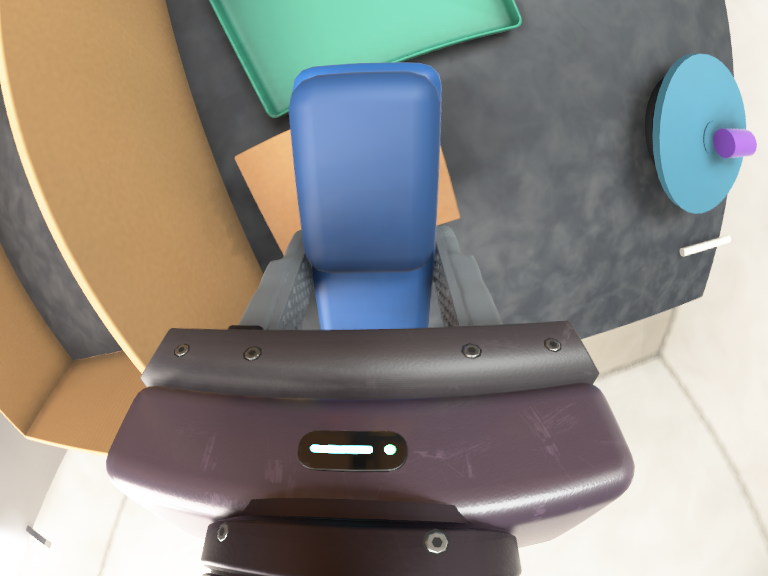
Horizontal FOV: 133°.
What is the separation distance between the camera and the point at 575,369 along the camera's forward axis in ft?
0.212

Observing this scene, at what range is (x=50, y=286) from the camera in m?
0.370

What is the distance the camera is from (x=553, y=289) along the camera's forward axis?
1.367 ft

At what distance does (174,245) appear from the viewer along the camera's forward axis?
230 millimetres

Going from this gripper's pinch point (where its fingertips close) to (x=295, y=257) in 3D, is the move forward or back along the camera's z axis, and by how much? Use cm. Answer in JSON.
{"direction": "back", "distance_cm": 2.8}

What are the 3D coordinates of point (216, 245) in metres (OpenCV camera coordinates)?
(-0.164, -0.042, 0.295)

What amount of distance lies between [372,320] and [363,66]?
0.108 m

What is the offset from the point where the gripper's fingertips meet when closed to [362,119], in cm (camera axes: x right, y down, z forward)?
(-0.1, -2.7, -7.7)

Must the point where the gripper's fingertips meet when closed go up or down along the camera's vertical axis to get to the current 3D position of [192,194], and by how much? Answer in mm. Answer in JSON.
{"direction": "up", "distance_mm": 65}

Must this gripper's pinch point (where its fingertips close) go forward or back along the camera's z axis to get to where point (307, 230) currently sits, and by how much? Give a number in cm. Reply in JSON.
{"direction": "back", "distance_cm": 5.5}

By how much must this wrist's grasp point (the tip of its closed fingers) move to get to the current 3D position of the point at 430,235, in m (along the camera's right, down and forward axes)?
(0.021, 0.004, -0.052)

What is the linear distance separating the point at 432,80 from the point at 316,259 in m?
0.075

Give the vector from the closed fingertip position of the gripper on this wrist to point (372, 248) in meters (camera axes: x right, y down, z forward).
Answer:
(0.002, 0.008, -0.054)

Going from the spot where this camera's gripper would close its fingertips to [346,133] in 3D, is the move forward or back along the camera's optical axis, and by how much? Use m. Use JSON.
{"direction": "back", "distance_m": 0.074}

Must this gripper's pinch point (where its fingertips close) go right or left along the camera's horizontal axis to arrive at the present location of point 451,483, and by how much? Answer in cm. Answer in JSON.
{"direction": "right", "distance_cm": 1.6}

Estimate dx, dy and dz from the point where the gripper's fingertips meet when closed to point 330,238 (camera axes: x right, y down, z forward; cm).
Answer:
(-1.2, 0.5, -5.6)

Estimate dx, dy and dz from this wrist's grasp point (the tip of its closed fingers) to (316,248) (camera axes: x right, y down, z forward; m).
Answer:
(-0.017, 0.008, -0.053)

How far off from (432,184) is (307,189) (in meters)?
0.039

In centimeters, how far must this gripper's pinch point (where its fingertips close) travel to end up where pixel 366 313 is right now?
3.5

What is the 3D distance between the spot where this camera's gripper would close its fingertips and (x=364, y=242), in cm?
5.5
